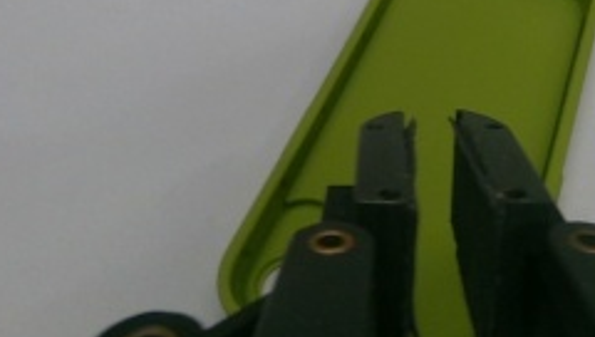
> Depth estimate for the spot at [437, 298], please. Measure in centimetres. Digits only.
14.3
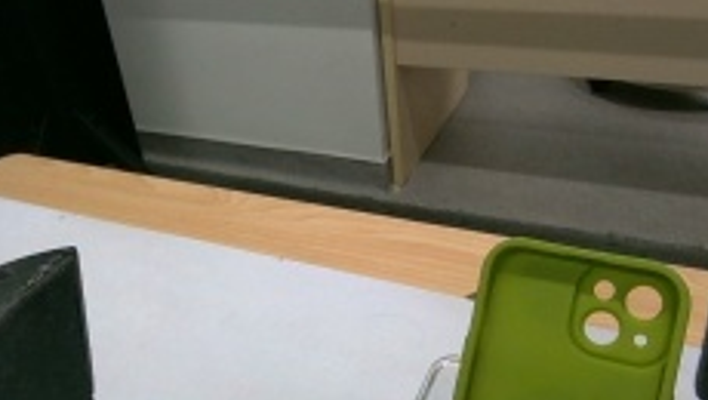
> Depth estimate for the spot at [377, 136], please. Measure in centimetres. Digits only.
162.7
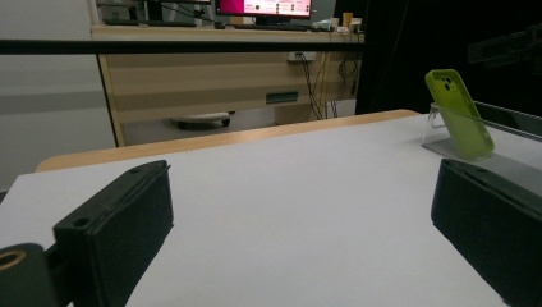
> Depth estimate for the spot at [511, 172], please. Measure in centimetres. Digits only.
35.8
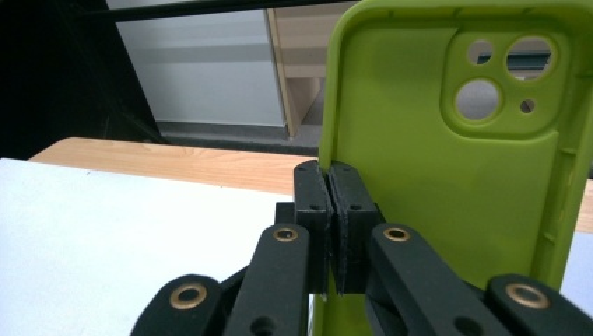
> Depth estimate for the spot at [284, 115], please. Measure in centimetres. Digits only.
150.3
